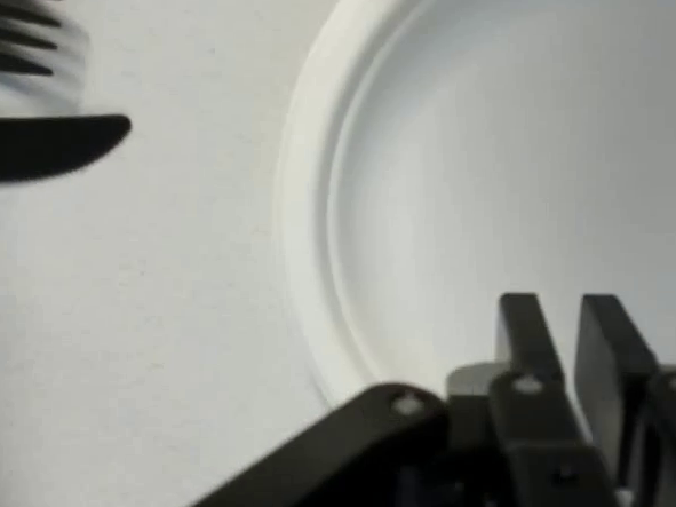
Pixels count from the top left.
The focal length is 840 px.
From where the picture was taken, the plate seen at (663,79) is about 18 cm away.
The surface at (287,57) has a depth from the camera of 19 cm.
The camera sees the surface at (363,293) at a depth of 19 cm.
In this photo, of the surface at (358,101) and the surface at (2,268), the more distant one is the surface at (2,268).
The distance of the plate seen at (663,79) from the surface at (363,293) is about 8 cm.
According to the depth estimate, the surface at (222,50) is 20 cm from the camera.
